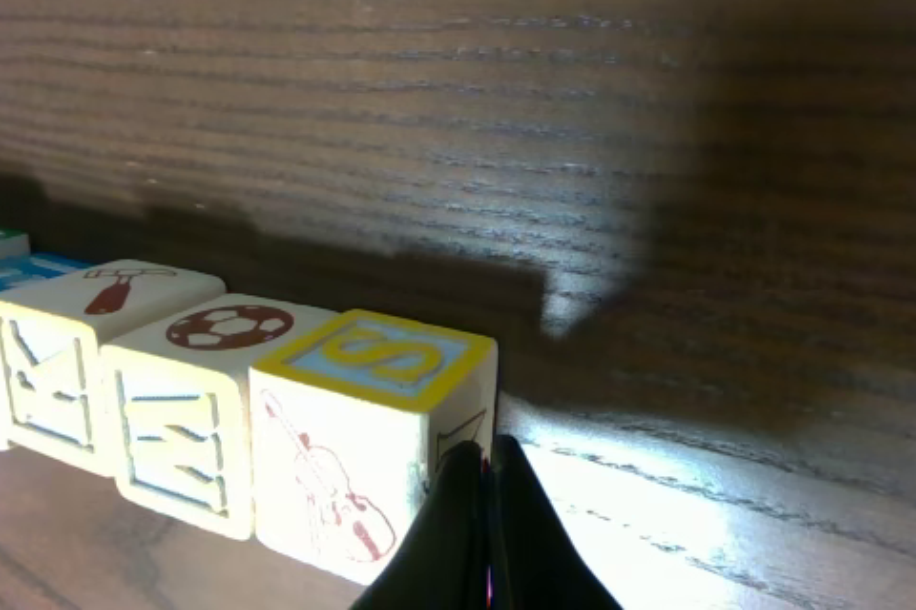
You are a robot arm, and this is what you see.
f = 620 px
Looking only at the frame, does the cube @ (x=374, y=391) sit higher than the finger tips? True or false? True.
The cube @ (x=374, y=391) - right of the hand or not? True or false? False.
